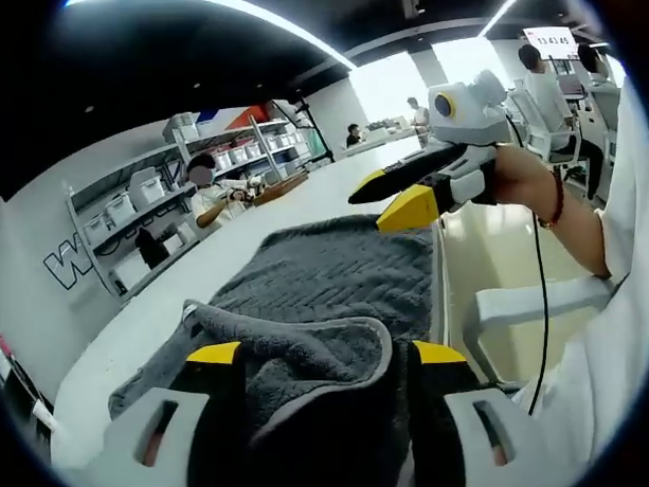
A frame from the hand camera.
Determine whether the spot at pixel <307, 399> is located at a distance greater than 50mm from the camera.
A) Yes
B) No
A)
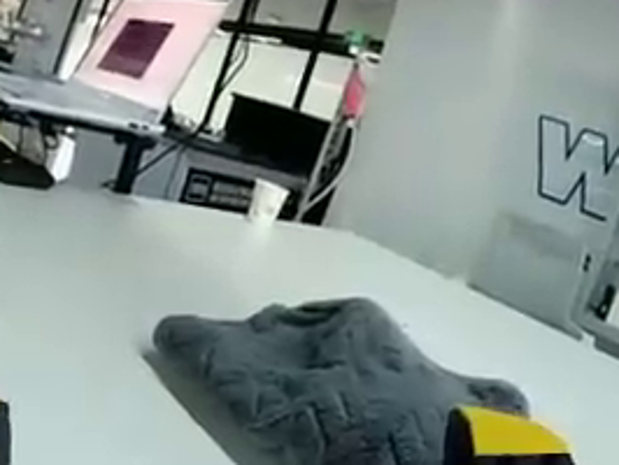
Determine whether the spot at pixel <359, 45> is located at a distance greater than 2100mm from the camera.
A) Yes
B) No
A)
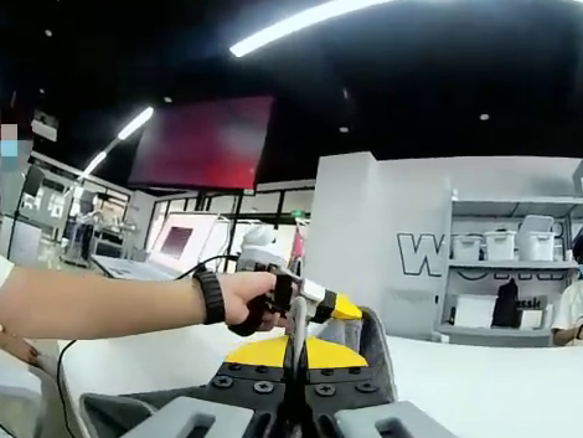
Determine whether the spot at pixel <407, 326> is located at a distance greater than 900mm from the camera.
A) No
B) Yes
B)
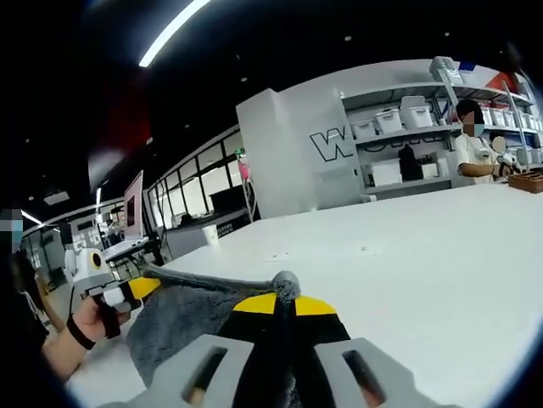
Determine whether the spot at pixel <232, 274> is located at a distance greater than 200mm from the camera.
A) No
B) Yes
B)
